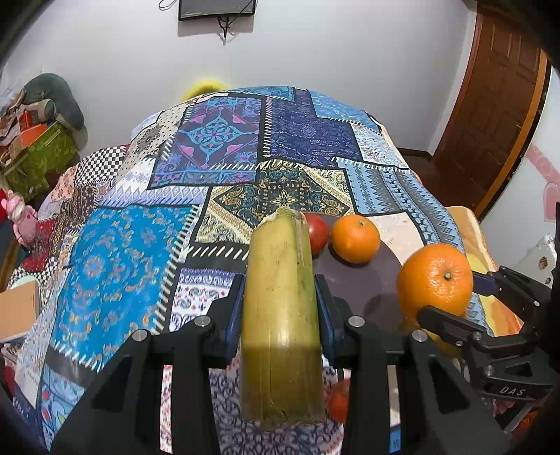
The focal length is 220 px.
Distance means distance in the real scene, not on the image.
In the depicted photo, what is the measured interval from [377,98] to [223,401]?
5.820 ft

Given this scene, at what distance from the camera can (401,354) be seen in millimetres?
61

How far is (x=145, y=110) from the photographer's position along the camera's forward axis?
964 mm

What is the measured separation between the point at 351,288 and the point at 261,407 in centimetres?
19.3

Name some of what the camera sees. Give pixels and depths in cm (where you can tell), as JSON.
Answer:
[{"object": "wooden door", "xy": [497, 112]}, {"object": "yellow-green banana", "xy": [280, 308], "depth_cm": 8.8}, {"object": "patchwork cloth", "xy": [217, 147], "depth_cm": 38.0}, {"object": "red tomato", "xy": [317, 232], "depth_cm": 24.0}, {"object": "small orange", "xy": [355, 238], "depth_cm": 23.7}, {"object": "dark plate", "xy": [364, 280], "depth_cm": 24.1}]

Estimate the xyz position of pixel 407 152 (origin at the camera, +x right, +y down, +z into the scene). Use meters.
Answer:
(1.237, -0.720, 1.760)

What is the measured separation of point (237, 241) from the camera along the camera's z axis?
0.252 meters

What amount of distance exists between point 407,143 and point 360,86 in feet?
2.751

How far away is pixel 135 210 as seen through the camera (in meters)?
0.282

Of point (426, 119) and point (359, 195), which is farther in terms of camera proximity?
point (426, 119)

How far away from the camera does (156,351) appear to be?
0.199 feet

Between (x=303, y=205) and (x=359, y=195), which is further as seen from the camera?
(x=359, y=195)

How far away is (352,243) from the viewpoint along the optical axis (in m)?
0.237

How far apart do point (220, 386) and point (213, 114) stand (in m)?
0.485

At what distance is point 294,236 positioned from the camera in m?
0.113

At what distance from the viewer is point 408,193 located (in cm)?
36.0

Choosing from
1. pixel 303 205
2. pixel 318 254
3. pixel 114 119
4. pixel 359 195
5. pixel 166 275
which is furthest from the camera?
pixel 114 119

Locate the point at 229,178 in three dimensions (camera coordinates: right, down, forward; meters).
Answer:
(-0.085, -0.078, 0.343)
